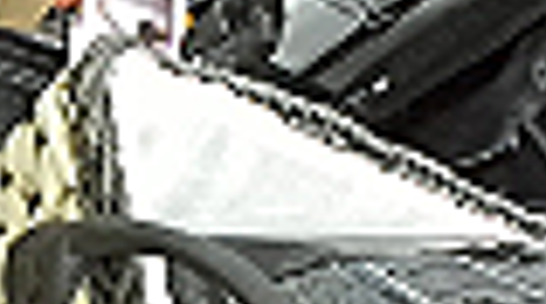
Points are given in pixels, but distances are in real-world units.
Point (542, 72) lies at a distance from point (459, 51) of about 144mm.
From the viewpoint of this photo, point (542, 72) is 1135mm away.
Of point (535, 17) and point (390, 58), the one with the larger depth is point (390, 58).
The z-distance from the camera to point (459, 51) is 1187mm.
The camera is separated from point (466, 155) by 1211mm.
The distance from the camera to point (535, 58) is 1133mm.
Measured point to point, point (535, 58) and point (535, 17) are 69mm apart.
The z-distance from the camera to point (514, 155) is 1095mm.
